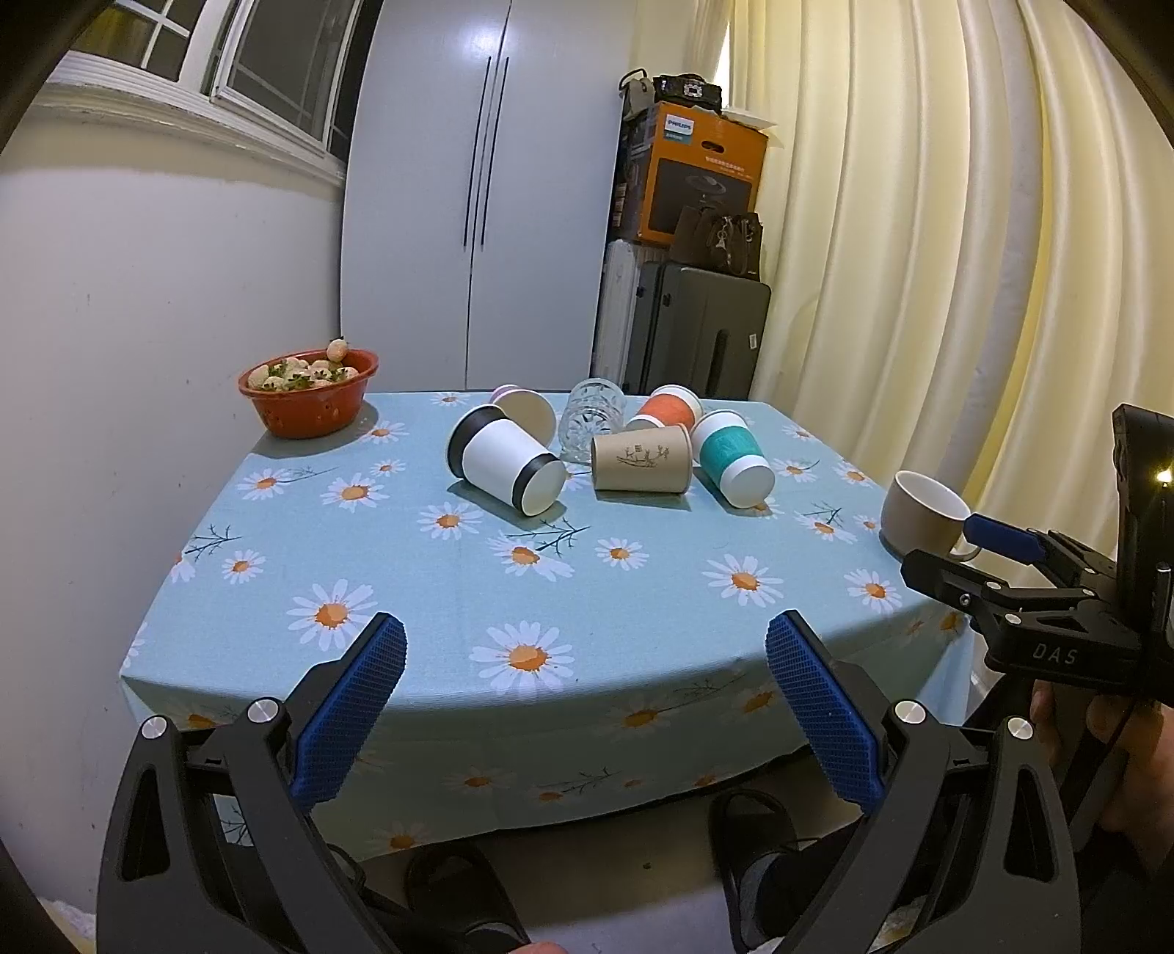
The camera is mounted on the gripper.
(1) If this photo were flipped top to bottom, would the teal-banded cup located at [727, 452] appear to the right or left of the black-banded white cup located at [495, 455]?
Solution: right
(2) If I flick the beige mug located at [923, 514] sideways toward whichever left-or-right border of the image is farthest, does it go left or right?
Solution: left
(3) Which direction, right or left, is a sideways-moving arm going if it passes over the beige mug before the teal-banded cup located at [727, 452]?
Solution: left
